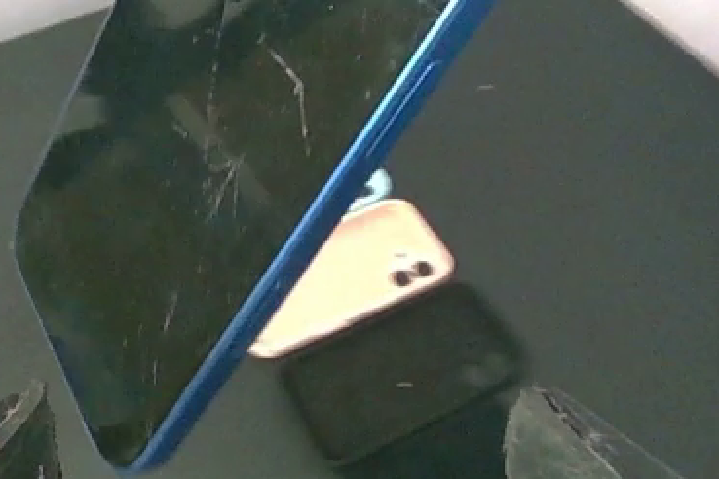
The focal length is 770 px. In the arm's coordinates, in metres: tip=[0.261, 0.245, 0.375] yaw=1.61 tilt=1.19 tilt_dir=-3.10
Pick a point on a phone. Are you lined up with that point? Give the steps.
Phone: at (178, 211)
Spot straight below the gripper: below the picture
Error right in the picture ≈ -0.018 m
Error up in the picture ≈ 0.044 m
Picture right, in the arm's axes = (cos(yaw), sin(yaw)) = (cos(1.61), sin(1.61)) = (-0.039, 0.999)
Picture up, in the arm's axes = (-sin(yaw), cos(yaw)) = (-0.999, -0.039)
Move = error right × picture right + error up × picture up = -0.018 × (-0.039, 0.999) + 0.044 × (-0.999, -0.039) = (-0.043, -0.020) m
Target = tip + move = (0.261, 0.245) + (-0.043, -0.020) = (0.218, 0.225) m
Length of the move = √((-0.043)² + (-0.020)²) = 0.047 m
Lined up (within 0.02 m)? 0.047 ≥ 0.02, so no
